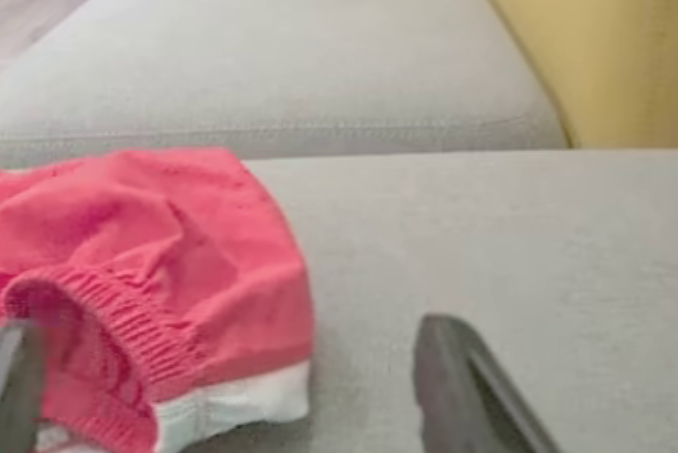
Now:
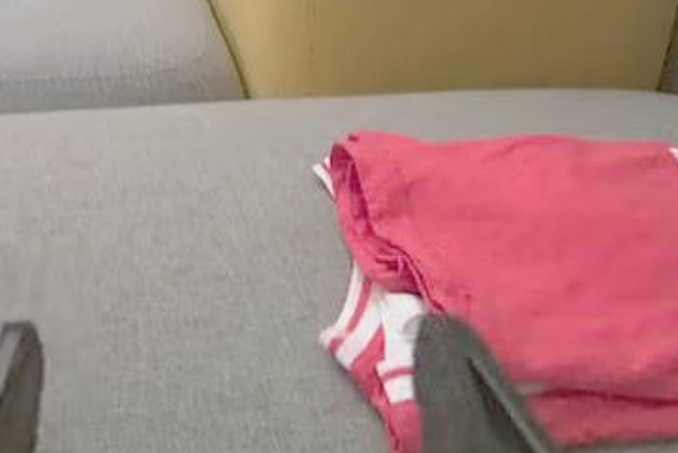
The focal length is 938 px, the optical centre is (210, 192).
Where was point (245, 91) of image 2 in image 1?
[573, 143]
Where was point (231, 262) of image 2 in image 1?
[614, 287]
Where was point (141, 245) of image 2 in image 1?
[523, 267]
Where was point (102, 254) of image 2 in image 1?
[487, 272]
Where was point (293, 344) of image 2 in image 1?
out of view
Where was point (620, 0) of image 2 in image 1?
out of view
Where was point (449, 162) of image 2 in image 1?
out of view
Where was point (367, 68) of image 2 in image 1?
out of view
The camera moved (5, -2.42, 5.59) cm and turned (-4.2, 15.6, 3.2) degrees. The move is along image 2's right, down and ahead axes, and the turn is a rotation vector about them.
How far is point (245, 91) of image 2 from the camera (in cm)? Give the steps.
Same point in image 1: (573, 143)
Lens distortion: small
With the camera's turn undone = (573, 143) rotated by (4.2, -15.6, -3.2) degrees = (298, 66)
Disparity in x = 298 - 245 = 53 px
Pixels from centre = 298 - 210 = 88 px
Depth = (focal length · move right - pixels from centre · move ahead) / disparity = (938 · 5 - 88 · 5.59) / 53 = (4690 - 491.92) / 53 = 4198.08 / 53 = 79.2 cm
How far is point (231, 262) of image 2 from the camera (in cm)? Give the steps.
Same point in image 1: (614, 287)
Lens distortion: small
With the camera's turn undone = (614, 287) rotated by (4.2, -15.6, -3.2) degrees = (338, 199)
Disparity in x = 338 - 231 = 107 px
Pixels from centre = 338 - 210 = 128 px
Depth = (focal length · move right - pixels from centre · move ahead) / disparity = (938 · 5 - 128 · 5.59) / 107 = (4690 - 715.52) / 107 = 3974.48 / 107 = 37.1 cm
